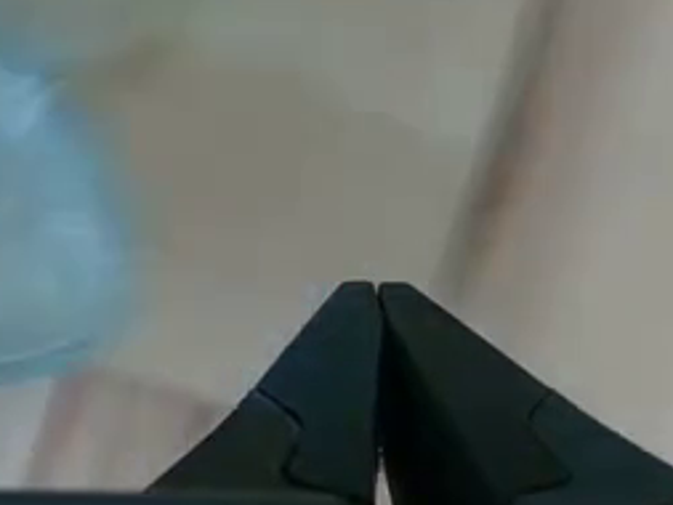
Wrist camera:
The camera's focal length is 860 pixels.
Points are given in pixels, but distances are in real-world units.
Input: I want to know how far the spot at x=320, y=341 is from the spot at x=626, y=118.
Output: About 0.210 m
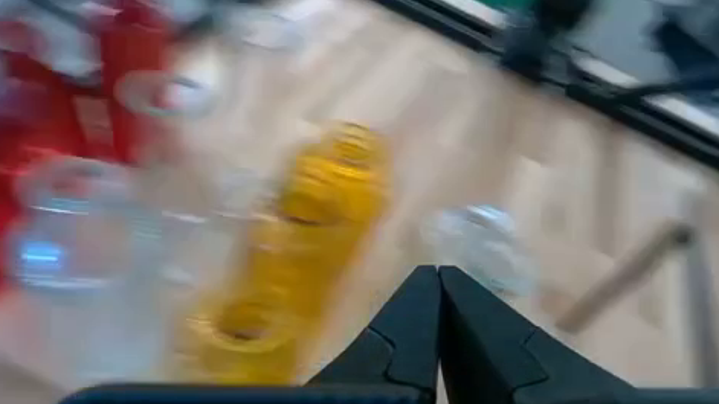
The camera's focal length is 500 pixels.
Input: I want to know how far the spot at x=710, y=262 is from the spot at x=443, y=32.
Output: About 0.491 m
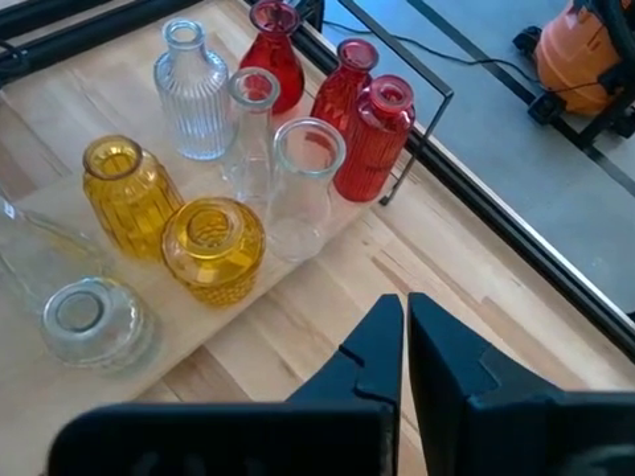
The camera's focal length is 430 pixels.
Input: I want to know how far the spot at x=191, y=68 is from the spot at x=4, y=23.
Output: About 0.326 m
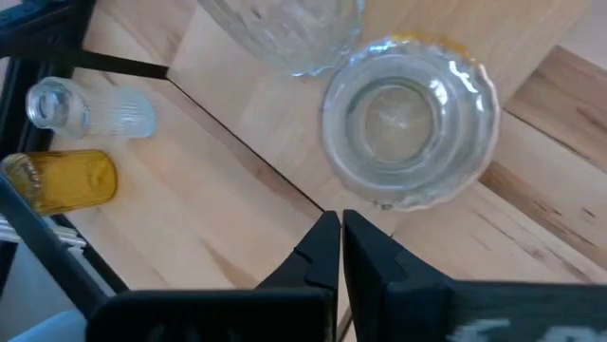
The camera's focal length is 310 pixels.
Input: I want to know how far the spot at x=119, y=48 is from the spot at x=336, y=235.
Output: About 0.332 m
